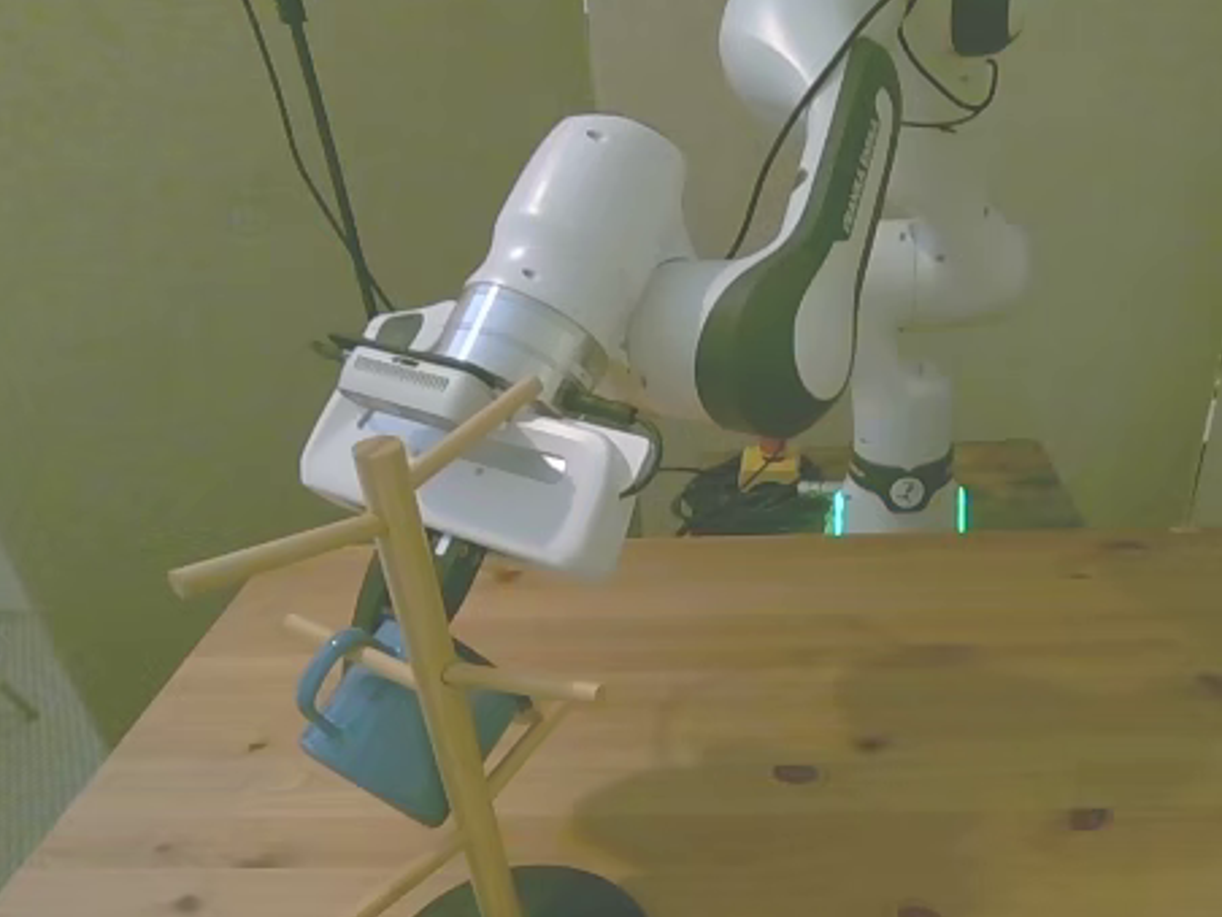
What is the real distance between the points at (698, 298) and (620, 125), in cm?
10.0
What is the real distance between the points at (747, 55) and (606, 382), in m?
0.224
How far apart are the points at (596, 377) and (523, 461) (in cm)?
7.0
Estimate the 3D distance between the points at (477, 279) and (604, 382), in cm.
11.4
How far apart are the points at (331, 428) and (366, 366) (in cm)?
4.0
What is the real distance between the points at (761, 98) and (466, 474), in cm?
31.9
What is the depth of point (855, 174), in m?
0.681
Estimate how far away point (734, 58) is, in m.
0.671
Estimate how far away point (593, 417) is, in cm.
53.5
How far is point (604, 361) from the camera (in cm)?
58.0
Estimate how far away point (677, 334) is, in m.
0.615
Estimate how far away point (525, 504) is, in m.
0.529
